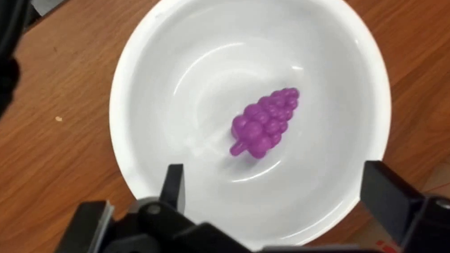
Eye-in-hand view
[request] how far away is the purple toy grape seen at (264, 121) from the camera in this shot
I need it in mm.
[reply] 272 mm from the camera.
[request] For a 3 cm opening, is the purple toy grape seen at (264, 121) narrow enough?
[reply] No.
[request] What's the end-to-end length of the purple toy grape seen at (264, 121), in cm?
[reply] Best guess, 8.1 cm.
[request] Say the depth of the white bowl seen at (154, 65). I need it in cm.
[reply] It's roughly 25.0 cm from the lens.
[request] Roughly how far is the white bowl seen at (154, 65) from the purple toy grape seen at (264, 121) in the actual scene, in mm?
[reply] Around 99 mm.
